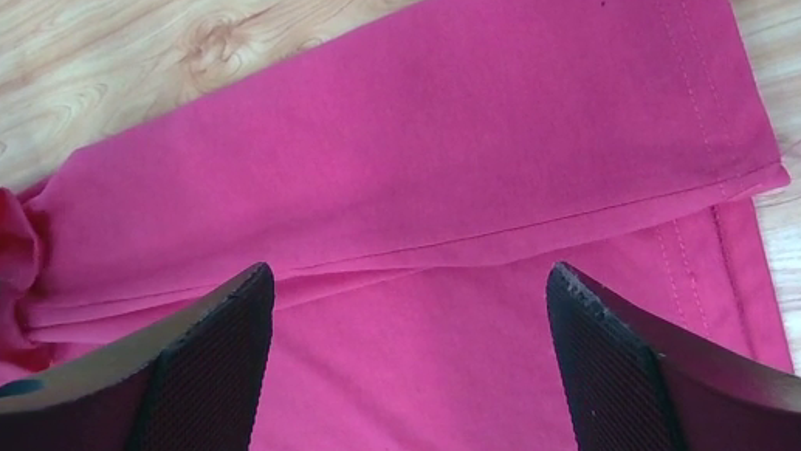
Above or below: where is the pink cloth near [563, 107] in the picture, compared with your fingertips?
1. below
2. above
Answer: 2
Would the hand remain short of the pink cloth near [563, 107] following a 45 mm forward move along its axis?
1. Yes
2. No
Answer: 1
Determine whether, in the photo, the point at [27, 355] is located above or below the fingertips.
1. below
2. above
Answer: 1
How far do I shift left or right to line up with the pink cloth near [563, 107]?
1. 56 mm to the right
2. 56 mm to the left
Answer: 1
